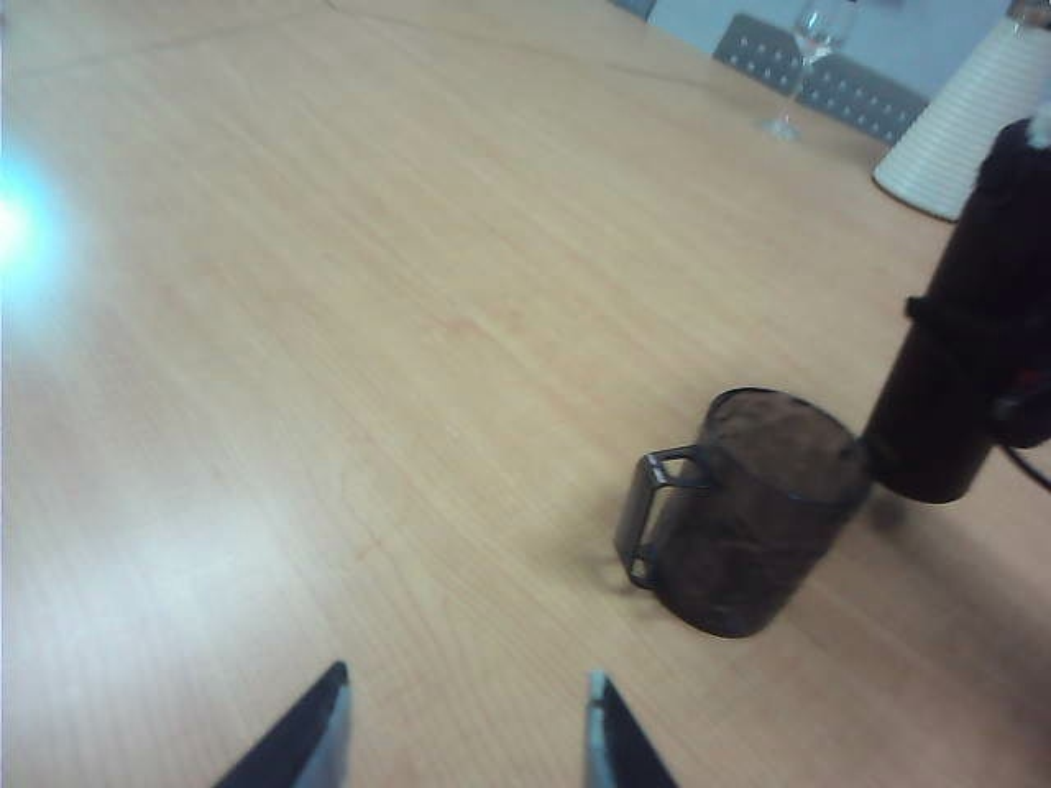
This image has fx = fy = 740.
the cup est. width:
8 cm.
